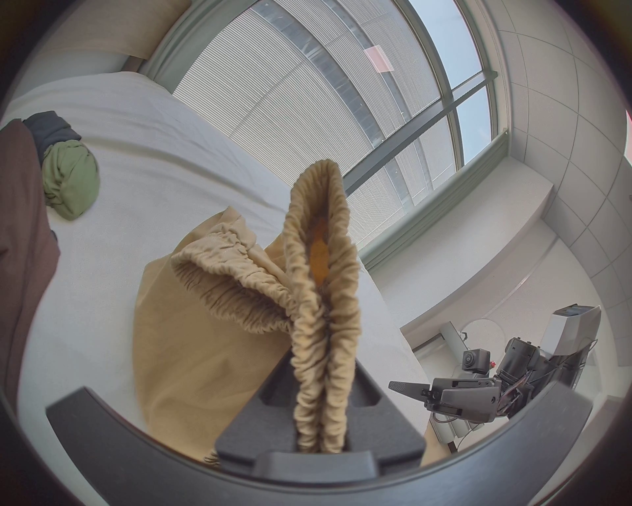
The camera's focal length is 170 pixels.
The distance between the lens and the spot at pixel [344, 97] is 90.7 centimetres.
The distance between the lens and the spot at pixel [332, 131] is 107.3 centimetres.
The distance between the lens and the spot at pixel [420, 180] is 150.9 centimetres.
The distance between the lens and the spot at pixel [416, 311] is 163.3 centimetres.
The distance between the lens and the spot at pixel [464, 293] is 170.4 centimetres.
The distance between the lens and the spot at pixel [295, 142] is 106.3 centimetres.
